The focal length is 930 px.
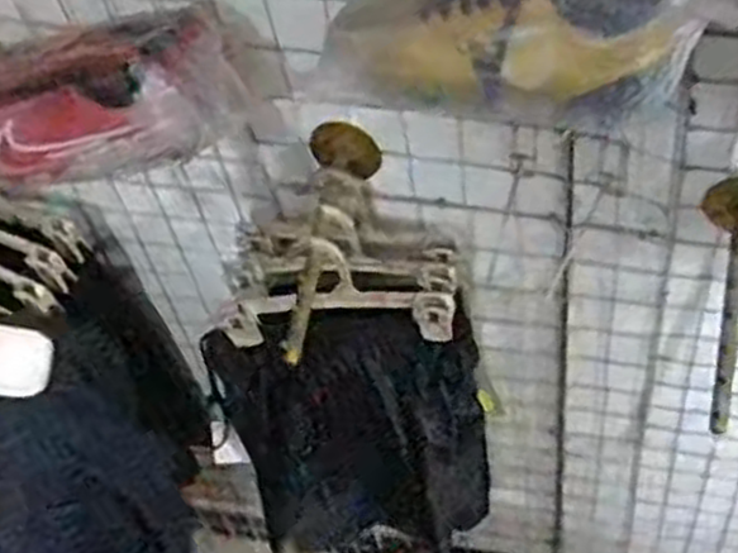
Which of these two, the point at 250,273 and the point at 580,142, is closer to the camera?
the point at 580,142

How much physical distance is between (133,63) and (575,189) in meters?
0.42

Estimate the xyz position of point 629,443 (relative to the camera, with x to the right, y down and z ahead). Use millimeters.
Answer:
(367, 235, 1264)

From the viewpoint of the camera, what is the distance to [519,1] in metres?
0.62

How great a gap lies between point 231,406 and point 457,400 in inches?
10.33

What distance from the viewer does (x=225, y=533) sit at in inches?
71.21

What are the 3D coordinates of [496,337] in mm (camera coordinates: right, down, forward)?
(160, 75, 1145)

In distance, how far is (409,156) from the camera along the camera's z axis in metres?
0.98

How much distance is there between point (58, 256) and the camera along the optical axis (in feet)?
3.67

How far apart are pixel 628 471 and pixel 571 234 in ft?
1.63

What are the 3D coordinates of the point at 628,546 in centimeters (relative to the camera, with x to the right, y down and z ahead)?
(42.7, 44.5, 146.9)

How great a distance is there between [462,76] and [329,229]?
13.31 inches

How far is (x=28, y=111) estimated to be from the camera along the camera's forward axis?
0.88 metres

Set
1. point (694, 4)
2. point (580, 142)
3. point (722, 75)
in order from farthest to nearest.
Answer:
point (580, 142)
point (722, 75)
point (694, 4)

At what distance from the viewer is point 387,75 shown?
64.4 cm

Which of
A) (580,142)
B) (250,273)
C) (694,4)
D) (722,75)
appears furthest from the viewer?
(250,273)

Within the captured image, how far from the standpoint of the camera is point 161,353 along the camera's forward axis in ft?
4.45

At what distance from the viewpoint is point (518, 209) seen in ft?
3.21

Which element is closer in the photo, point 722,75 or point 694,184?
point 722,75

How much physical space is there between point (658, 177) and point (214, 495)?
116.1 cm

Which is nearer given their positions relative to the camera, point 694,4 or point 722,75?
point 694,4

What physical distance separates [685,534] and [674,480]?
0.533ft

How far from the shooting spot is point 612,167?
892 millimetres
